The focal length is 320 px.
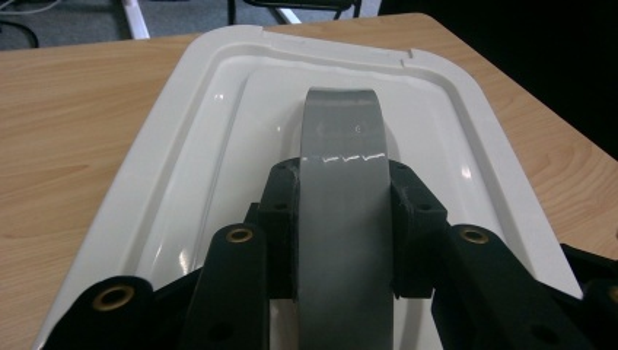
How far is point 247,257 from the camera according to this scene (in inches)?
2.61

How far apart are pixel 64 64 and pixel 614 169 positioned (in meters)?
0.66

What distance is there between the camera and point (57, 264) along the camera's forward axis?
222 mm

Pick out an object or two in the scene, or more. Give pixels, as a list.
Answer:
- grey handle (338, 131)
- lid (212, 153)

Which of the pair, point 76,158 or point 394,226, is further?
point 76,158

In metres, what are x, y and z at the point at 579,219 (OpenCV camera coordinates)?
(0.281, 0.046, 0.323)

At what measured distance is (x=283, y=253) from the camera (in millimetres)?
79

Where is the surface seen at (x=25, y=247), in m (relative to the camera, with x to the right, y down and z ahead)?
(-0.203, 0.052, 0.226)

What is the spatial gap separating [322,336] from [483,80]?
1.608 feet

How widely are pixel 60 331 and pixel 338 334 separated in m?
0.06

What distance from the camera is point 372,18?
53.7cm

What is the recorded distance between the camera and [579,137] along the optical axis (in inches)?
16.21

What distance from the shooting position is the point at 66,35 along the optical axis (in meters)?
1.34

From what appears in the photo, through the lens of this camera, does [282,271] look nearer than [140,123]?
Yes

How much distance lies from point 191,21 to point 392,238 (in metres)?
1.76

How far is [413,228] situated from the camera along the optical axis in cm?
7.7

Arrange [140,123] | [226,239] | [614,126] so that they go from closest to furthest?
1. [226,239]
2. [140,123]
3. [614,126]

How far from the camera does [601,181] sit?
0.36 m
